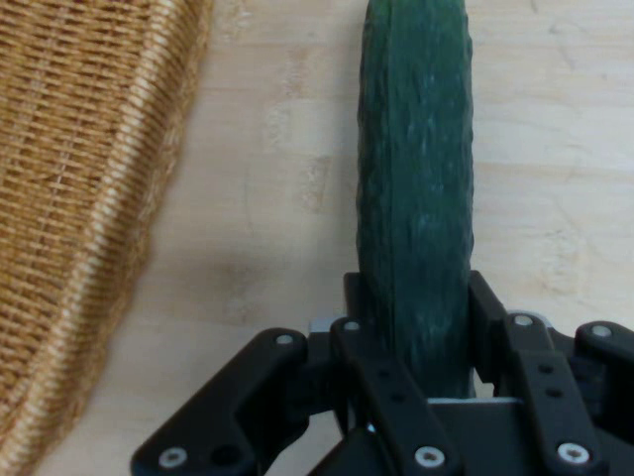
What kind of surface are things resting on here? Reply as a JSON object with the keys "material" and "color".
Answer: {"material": "wood", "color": "light beige"}
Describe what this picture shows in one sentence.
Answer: A dark green cucumber lies between the fingers of a black gripper, with a tan woven basket to the left on a pale wooden surface.
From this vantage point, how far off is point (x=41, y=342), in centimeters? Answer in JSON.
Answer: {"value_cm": 25.1}
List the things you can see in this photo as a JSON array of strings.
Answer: ["cucumber", "woven basket", "black gripper", "light wooden surface"]
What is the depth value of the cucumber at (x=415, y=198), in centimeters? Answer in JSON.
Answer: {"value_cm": 16.8}
